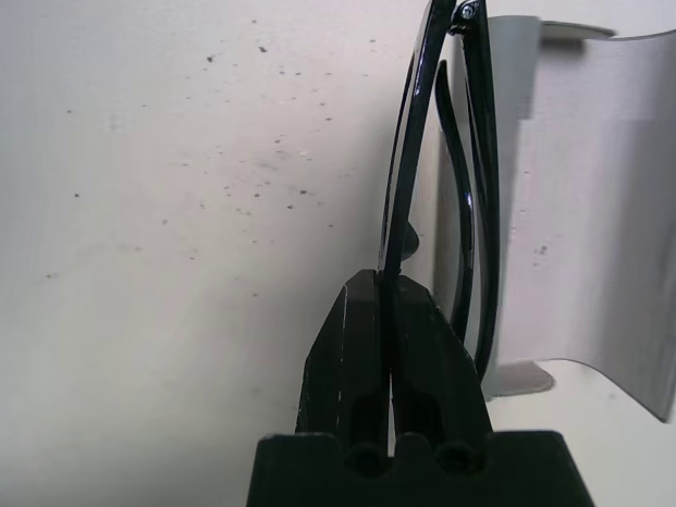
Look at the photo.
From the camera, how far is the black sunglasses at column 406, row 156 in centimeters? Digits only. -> 10.9
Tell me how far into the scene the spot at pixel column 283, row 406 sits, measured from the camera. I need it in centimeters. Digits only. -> 20.3
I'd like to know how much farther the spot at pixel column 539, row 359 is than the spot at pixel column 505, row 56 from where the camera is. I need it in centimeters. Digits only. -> 6.9
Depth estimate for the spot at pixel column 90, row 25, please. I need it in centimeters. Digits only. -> 14.6
